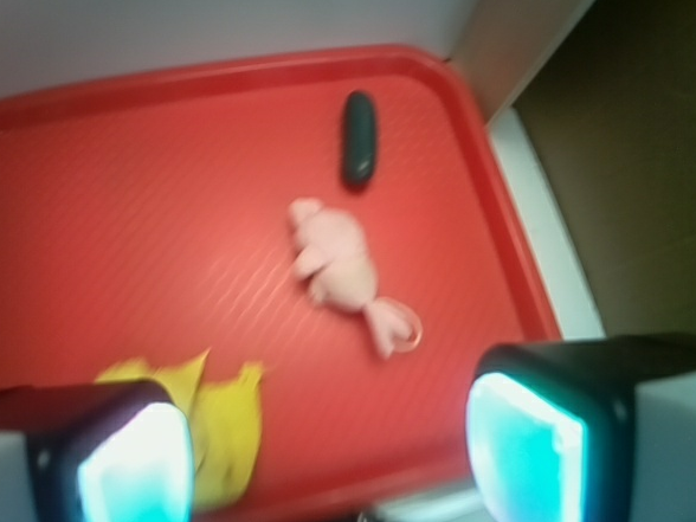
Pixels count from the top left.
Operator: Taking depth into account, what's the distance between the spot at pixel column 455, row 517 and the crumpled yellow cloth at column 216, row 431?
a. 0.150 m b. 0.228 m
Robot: a
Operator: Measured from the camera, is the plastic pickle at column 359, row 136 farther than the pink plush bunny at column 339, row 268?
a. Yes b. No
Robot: a
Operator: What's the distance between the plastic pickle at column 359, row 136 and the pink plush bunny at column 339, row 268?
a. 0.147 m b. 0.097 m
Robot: b
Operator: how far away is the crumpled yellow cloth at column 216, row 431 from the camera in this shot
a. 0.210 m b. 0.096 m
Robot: a
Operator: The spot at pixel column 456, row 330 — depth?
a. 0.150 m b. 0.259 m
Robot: b
